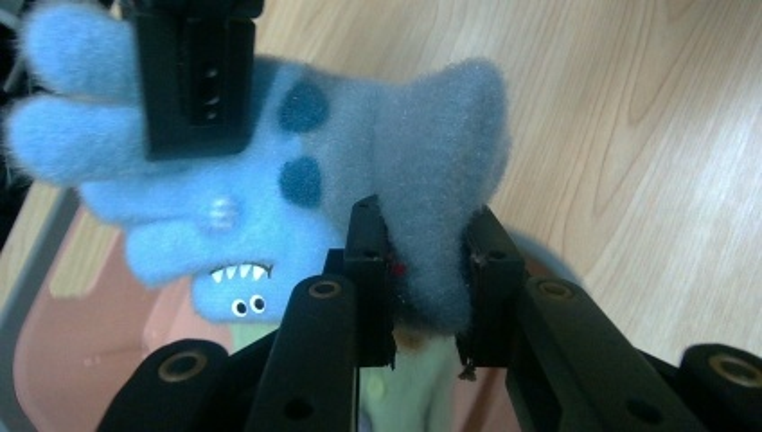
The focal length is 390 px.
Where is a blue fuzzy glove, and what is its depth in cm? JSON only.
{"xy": [234, 220], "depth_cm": 9.8}
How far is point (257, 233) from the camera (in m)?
0.10
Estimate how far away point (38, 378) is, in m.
0.22
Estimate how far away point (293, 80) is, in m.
0.10
